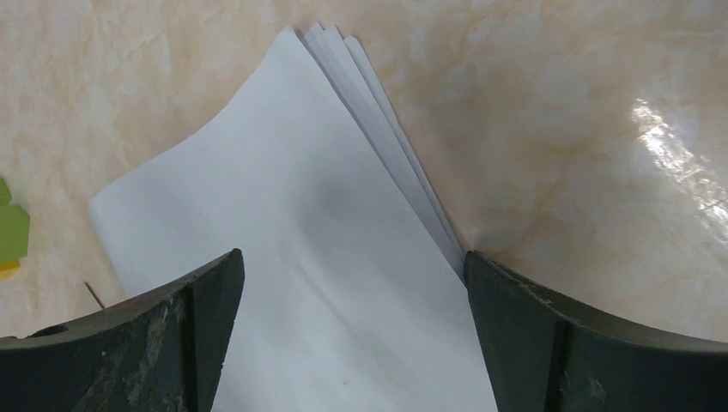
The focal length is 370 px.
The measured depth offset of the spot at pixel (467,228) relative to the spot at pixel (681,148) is 4 centimetres.
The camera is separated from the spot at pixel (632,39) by 11 centimetres.
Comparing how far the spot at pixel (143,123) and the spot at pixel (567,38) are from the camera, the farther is the spot at pixel (143,123).
